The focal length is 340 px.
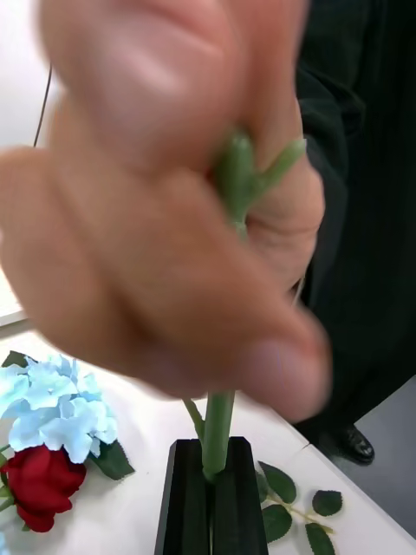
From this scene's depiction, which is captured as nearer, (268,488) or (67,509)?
(67,509)

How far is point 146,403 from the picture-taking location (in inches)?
19.40

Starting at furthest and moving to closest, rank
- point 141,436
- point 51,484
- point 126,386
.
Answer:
point 126,386
point 141,436
point 51,484

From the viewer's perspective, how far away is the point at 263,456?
435 millimetres

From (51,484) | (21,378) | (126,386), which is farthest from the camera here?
(126,386)

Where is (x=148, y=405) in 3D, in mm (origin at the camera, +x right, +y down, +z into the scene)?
(-79, 183, 490)

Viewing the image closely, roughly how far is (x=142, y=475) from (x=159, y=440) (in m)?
0.050

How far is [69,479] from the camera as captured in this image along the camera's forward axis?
0.353 m

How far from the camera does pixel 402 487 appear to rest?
115.9 cm

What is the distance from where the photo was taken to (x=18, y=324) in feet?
2.022

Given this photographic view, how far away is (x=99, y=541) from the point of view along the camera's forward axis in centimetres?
34.5

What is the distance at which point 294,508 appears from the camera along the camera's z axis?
38.1cm

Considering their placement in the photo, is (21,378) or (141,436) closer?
(21,378)

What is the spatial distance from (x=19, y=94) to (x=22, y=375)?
1.190 m

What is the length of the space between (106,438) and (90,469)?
3.8 centimetres

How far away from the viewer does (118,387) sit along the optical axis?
0.514m

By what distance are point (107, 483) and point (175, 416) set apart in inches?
4.70

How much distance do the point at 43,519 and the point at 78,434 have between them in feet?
0.269

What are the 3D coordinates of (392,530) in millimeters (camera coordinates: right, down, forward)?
(208, 278, 372)

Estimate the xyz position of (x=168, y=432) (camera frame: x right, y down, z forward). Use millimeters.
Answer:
(-47, 206, 456)

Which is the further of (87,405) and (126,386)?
(126,386)

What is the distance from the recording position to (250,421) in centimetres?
47.9

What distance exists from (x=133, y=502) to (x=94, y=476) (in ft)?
0.191
